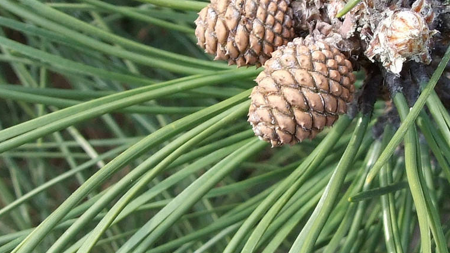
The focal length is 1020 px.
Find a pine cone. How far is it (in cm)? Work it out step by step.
Position in the image: (301, 91)
Endpoints: (259, 136), (339, 49)
Span in pixels = √((339 − 259)² + (136 − 49)²) = 118 px
True span ≈ 2.6 cm
Depth = focal length × true span ÷ span in pixels = 1020 × 2.6 ÷ 118 = 22.5 cm
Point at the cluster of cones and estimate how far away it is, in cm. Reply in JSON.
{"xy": [317, 26], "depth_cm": 24.1}
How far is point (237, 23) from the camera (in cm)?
23.5
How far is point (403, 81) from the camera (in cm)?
24.2
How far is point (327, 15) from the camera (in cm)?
24.3
